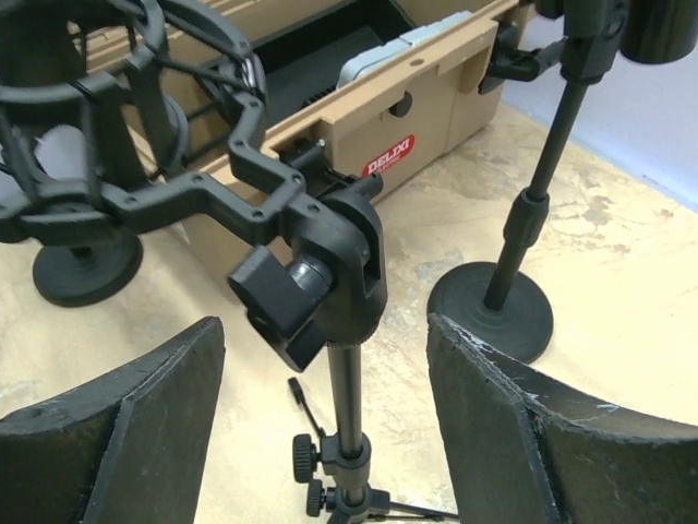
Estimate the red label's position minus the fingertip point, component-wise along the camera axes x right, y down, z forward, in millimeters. 77, -147, 335
